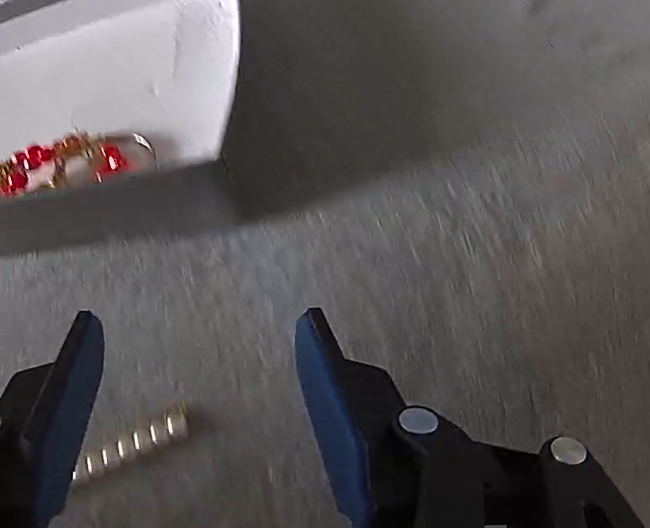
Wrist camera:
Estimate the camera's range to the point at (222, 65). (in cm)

23.9

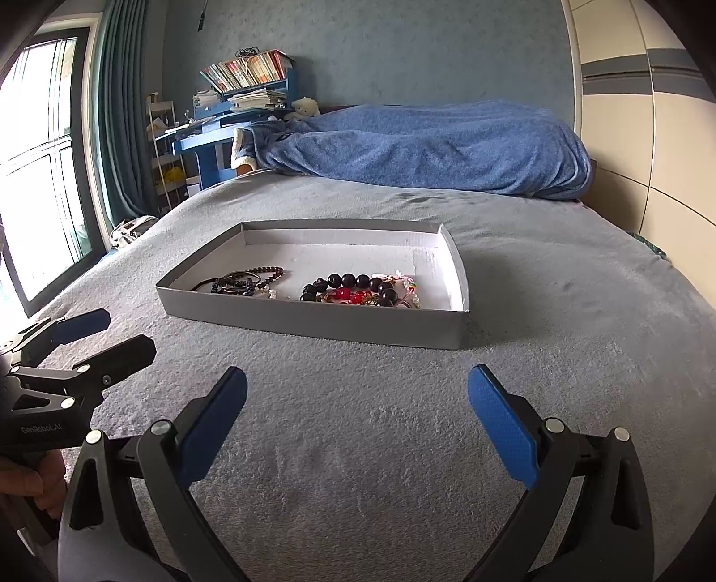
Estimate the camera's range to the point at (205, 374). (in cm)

18.3

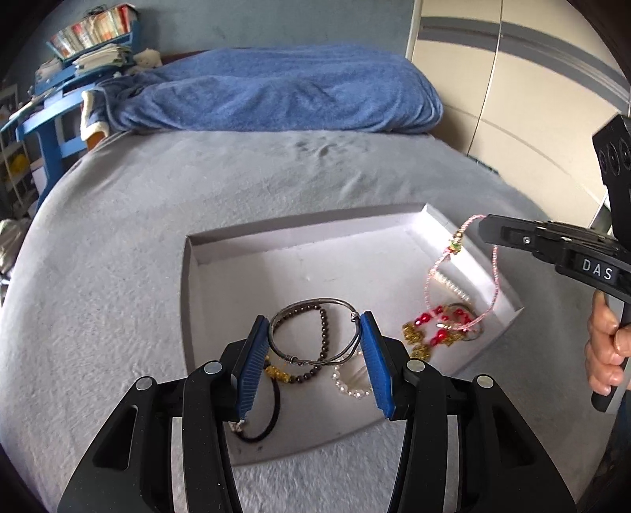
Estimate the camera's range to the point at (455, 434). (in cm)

12.7

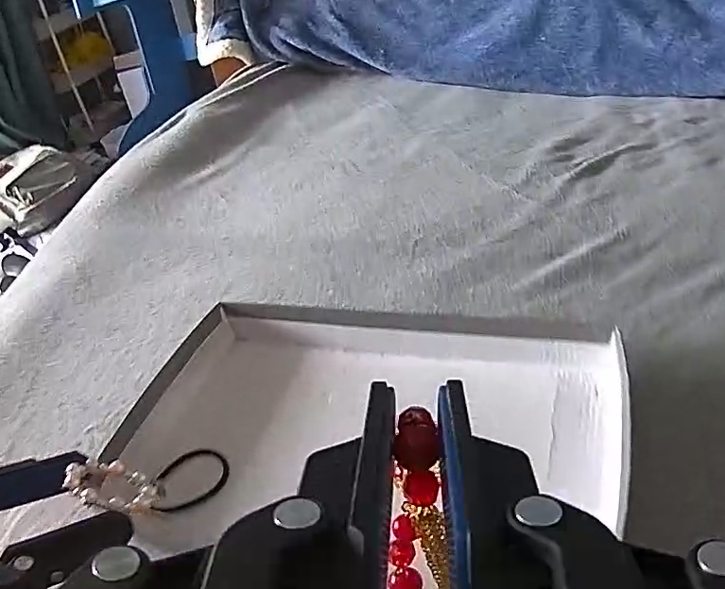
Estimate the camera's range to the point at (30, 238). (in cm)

146.3

